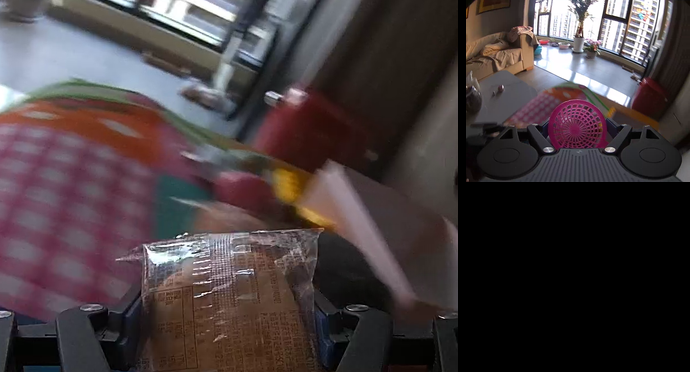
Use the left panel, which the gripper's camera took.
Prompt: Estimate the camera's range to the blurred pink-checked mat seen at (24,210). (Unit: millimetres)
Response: 234 millimetres

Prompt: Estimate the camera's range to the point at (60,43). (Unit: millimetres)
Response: 2121 millimetres

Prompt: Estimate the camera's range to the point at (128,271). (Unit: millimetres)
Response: 242 millimetres

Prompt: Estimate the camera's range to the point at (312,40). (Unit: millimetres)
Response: 1243 millimetres

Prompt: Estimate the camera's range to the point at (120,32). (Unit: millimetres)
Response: 2590 millimetres

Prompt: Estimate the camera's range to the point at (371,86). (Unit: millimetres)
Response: 1056 millimetres

